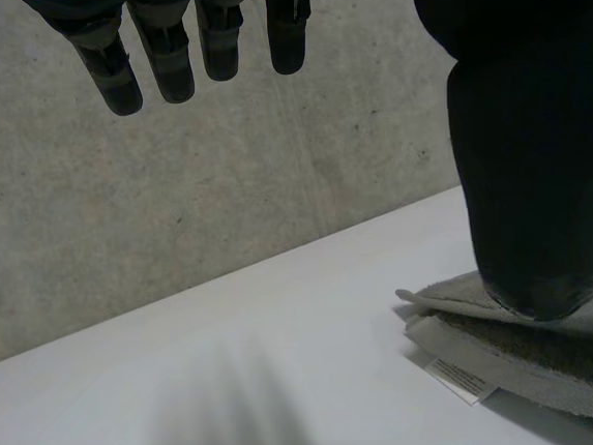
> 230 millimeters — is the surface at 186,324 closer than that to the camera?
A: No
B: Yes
A
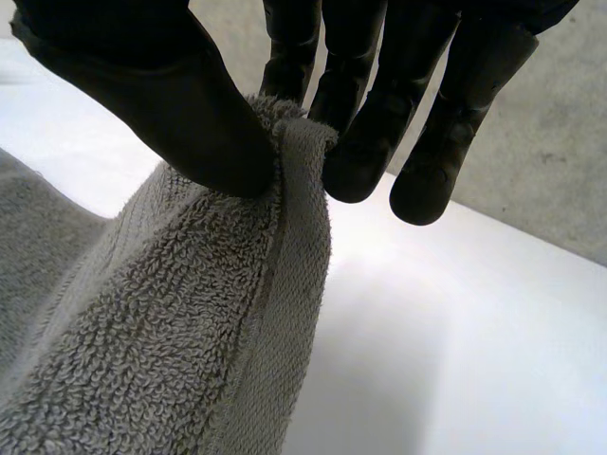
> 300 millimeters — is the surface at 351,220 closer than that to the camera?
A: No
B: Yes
A
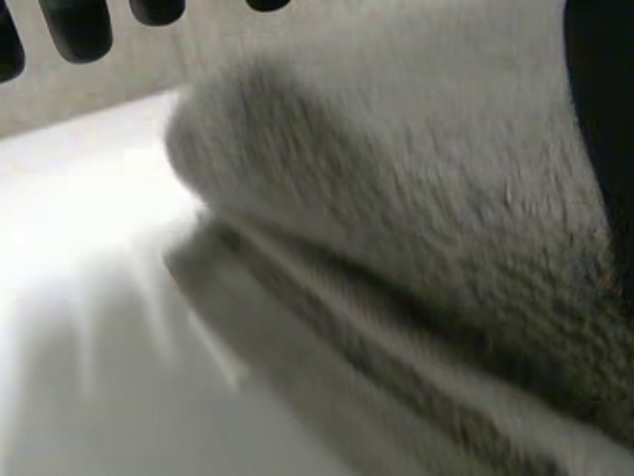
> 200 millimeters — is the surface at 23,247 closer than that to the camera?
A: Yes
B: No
B
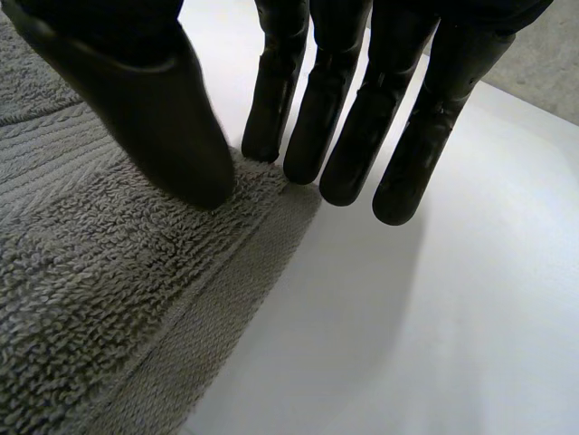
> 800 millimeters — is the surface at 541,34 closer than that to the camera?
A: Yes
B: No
A
